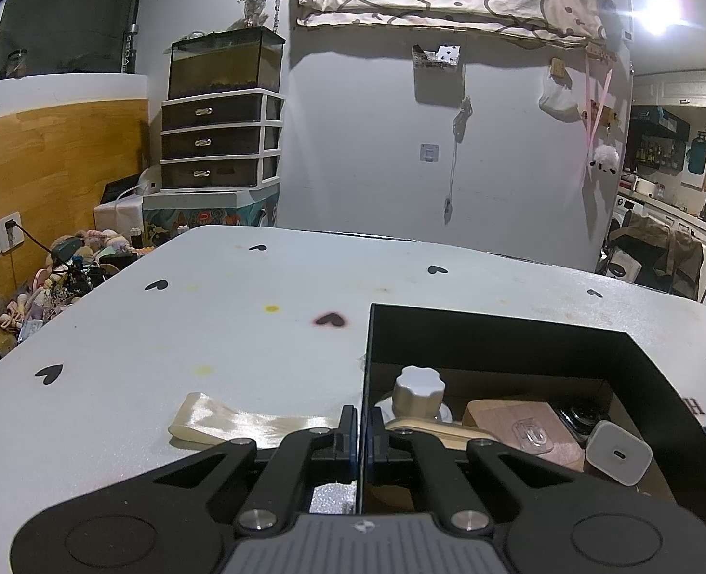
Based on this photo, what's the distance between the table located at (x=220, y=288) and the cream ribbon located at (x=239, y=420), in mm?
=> 211 millimetres
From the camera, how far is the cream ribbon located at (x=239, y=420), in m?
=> About 0.205 metres.
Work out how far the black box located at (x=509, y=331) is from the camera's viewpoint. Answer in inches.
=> Close to 8.6 inches.
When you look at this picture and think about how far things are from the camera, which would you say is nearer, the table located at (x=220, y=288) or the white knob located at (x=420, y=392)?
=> The white knob is closest.
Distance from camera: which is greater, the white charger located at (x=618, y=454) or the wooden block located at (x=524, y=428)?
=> The wooden block.
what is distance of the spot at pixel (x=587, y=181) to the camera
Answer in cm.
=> Maybe 97.1 centimetres.
